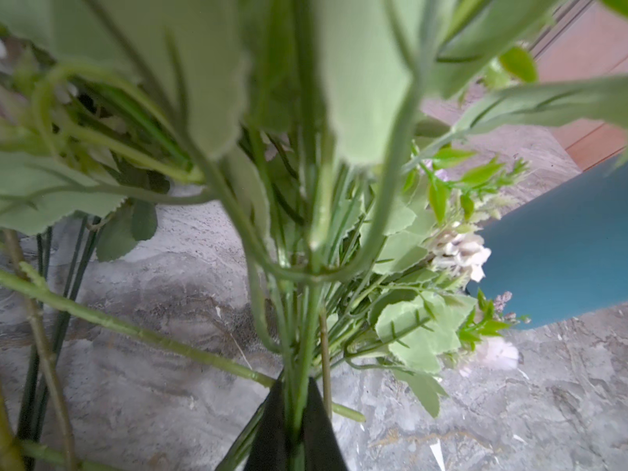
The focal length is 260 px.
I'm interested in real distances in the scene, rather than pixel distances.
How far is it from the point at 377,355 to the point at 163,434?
131 millimetres

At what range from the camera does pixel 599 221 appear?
0.194m

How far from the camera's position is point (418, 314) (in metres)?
0.160

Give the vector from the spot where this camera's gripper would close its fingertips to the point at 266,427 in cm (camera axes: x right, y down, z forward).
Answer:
(-0.4, -0.5, -2.4)

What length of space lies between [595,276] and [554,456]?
0.483 ft

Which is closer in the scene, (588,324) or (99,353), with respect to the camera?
(99,353)

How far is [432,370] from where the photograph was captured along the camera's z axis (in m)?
0.156

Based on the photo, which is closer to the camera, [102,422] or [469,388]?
[102,422]

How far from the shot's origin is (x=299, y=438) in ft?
0.247

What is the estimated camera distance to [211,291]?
0.184m

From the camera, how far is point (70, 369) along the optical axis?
0.445 ft

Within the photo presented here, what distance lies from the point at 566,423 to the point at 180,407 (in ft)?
1.072

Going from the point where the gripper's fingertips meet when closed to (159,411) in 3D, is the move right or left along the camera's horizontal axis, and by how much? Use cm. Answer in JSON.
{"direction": "left", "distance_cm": 8.1}

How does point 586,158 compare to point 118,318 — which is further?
point 586,158

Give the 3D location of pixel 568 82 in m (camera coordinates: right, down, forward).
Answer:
(0.060, -0.034, 0.069)

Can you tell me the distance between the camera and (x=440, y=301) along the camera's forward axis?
16.1 cm

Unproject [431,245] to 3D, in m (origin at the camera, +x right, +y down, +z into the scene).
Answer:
(0.067, 0.006, 0.159)

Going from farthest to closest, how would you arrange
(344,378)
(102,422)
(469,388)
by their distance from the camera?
(469,388)
(344,378)
(102,422)

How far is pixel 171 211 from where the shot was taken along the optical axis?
0.199m

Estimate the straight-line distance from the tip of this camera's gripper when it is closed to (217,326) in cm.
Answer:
10.1

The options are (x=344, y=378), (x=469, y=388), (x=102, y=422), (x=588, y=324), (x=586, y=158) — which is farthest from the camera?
(x=586, y=158)

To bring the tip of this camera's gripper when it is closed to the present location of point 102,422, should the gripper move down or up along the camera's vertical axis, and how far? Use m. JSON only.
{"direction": "down", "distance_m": 0.041}

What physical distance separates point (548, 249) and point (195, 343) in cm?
26.7

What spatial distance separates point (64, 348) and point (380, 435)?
207mm

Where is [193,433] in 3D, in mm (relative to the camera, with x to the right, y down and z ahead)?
(-70, 107, 145)

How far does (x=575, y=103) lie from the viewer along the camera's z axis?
0.229 ft

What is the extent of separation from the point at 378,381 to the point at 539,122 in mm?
183
